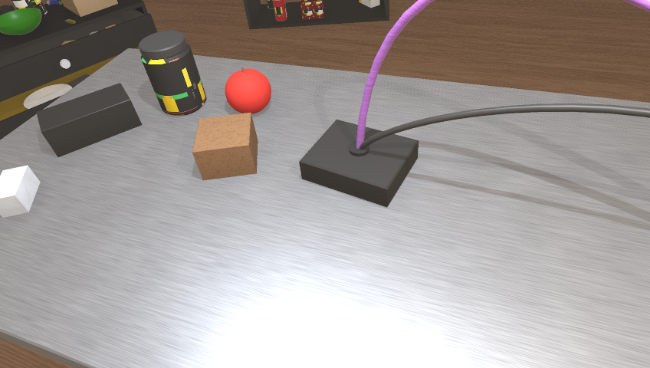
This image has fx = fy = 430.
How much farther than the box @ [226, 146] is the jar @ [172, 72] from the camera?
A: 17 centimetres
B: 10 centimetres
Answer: B: 10 centimetres
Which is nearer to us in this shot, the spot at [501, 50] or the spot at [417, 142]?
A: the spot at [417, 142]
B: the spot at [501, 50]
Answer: A: the spot at [417, 142]
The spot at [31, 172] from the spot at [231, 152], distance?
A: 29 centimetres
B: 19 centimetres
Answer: A: 29 centimetres
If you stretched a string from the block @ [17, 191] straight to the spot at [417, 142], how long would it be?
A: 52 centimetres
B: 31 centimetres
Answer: A: 52 centimetres
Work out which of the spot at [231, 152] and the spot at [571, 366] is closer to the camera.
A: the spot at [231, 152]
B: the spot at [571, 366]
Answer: B: the spot at [571, 366]
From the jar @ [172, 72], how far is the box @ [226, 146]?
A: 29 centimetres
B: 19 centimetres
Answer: B: 19 centimetres
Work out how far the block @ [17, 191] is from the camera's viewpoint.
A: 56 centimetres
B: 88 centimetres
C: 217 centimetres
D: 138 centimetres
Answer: A: 56 centimetres
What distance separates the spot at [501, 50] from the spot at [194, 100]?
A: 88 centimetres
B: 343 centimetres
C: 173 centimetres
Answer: C: 173 centimetres
